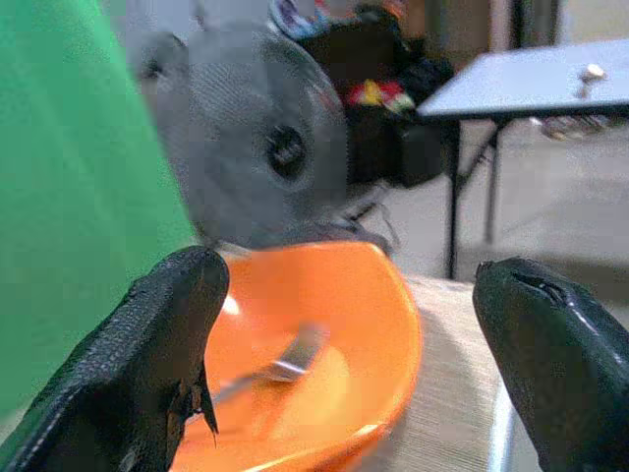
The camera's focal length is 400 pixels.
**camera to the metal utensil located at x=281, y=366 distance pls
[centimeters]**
28.0cm

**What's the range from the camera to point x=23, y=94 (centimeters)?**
29.9cm

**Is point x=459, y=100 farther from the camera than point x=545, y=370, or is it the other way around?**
point x=459, y=100

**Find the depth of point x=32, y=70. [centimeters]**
30.2cm

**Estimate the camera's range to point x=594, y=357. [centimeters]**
6.3cm

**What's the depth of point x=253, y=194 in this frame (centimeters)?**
67.9cm

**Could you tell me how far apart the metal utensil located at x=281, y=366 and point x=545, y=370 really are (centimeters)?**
22.6cm

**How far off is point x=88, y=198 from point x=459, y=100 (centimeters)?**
73.7cm

